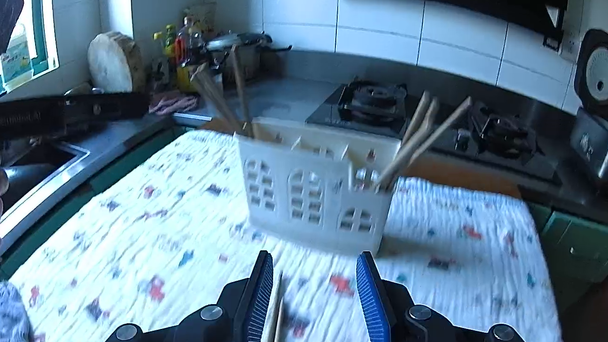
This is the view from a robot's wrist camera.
Prompt: Camera-to-white utensil holder range?
Response: ~321mm

Prompt: Planning a pinch grasp: is the white utensil holder narrower than the 100mm finger gap?
Response: No

Prompt: Give an estimate of the distance between the stove located at (485, 136) and the white utensil holder located at (311, 180).
Response: ~683mm

